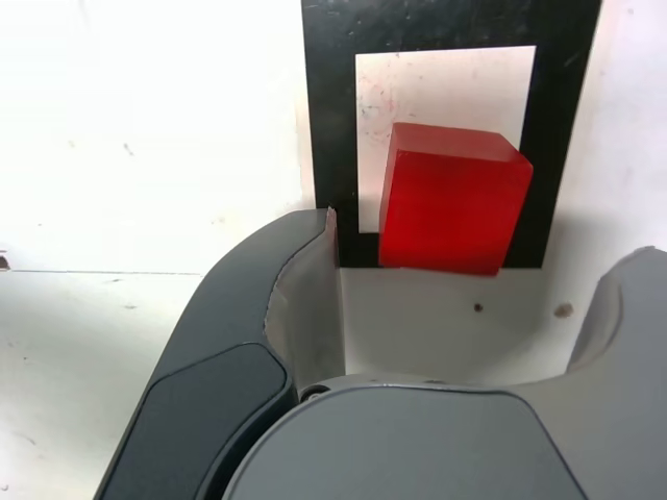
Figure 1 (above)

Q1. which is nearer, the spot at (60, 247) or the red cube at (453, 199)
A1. red cube at (453, 199)

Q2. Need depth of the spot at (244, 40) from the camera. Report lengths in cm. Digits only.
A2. 14.5

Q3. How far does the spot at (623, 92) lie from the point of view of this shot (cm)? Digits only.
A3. 14.1

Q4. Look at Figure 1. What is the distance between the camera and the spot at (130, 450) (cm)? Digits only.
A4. 6.1

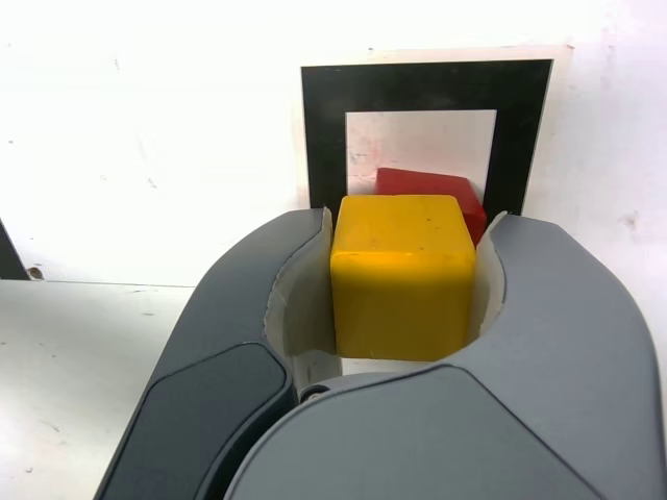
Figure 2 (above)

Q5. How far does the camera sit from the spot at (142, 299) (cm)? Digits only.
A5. 23.5

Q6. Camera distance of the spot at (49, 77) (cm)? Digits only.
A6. 17.7

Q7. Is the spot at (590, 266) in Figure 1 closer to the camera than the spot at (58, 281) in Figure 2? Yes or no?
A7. Yes

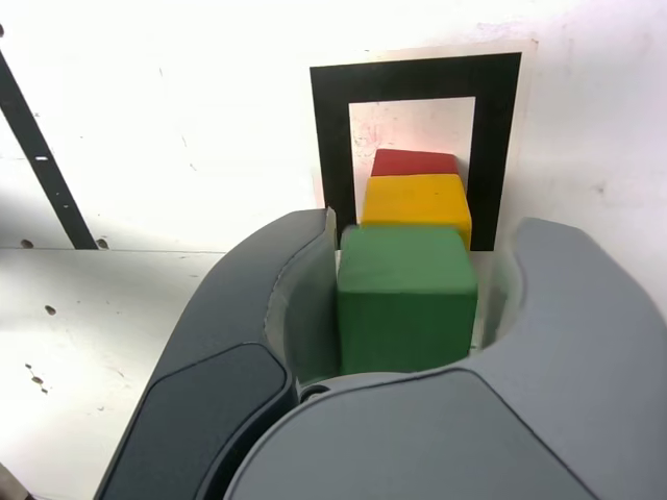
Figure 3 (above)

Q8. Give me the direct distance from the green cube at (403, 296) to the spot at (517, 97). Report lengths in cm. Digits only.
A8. 13.6

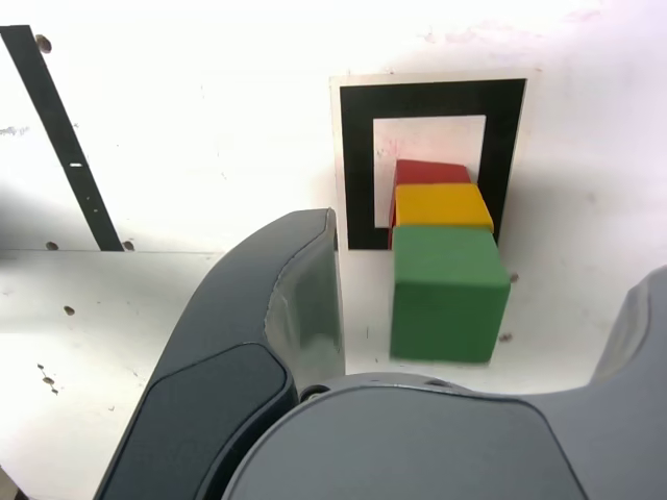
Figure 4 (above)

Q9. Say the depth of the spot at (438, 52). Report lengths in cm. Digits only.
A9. 20.7

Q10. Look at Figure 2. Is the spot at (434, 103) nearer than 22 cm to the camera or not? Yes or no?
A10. Yes

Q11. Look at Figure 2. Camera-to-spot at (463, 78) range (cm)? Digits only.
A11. 16.0

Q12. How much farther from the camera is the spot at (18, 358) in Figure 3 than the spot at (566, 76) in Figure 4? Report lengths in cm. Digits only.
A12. 18.0

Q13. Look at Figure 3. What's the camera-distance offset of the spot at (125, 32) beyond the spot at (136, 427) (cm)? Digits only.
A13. 14.1

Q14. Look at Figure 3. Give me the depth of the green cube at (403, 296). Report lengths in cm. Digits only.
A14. 11.0

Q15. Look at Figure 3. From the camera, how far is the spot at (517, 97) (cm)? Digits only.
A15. 19.1

